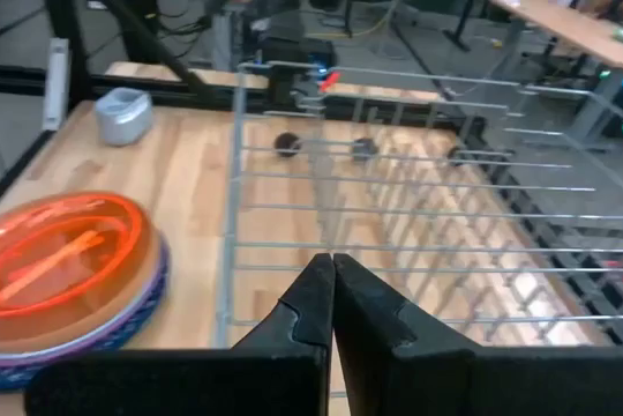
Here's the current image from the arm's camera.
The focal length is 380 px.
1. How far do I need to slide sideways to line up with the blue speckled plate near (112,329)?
It comes to 17.7 centimetres left.
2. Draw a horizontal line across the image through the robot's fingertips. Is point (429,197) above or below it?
In the image, point (429,197) is above the robot's fingertips.
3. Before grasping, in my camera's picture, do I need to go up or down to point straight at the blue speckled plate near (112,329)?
Camera frame says down.
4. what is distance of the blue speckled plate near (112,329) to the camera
Approximately 32.0 centimetres.
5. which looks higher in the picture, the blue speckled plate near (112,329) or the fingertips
The fingertips are higher in the picture.
